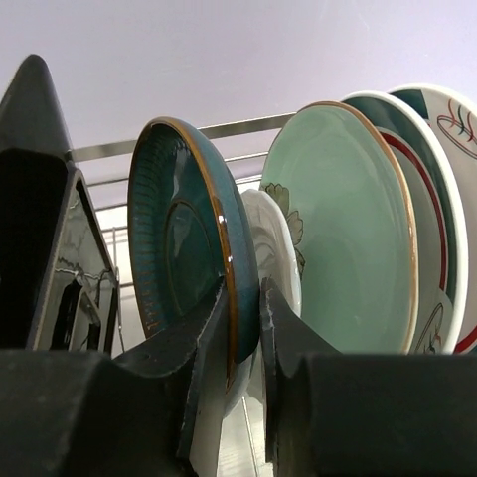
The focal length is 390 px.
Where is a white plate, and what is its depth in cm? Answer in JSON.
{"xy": [442, 236], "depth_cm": 17.6}
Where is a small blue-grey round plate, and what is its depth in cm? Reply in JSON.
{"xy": [188, 228], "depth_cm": 19.7}
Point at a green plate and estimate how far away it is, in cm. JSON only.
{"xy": [332, 173], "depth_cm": 23.7}
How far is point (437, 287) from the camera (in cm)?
17.7
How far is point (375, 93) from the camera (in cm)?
21.8
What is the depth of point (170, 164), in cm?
19.4
